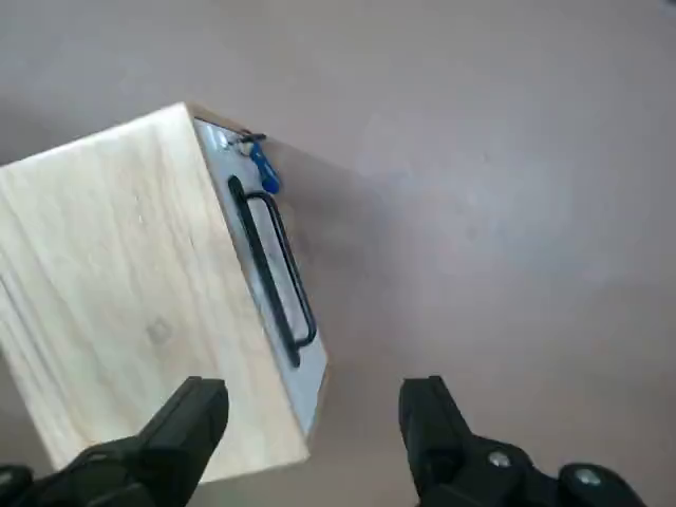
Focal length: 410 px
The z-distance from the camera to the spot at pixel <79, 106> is 0.563 m.
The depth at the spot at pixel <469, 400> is 0.582 m.
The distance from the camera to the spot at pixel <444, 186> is 0.536 m.
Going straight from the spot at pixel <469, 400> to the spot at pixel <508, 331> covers 0.116 m.
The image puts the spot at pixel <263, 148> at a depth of 0.549 m.
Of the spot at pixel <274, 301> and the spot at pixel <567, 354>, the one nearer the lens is the spot at pixel <274, 301>.
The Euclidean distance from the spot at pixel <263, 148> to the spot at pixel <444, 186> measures 0.246 m.
